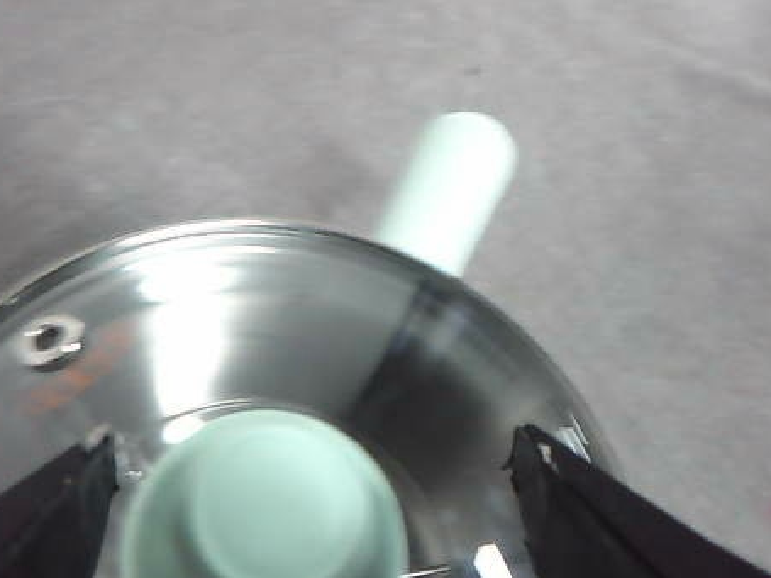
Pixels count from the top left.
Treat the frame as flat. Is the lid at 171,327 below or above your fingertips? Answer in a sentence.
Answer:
The lid at 171,327 appears above the fingertips in the frame.
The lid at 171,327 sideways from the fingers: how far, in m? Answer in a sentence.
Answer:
Centering the tool tip on the lid at 171,327 calls for a sideways translation of 0.034 m left.
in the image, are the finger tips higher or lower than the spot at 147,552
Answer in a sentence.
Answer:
The finger tips are higher in the image.
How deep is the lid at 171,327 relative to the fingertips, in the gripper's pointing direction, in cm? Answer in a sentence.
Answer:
In the pointing direction, the distance still to close between the jaws and the lid at 171,327 is 5.6 cm.
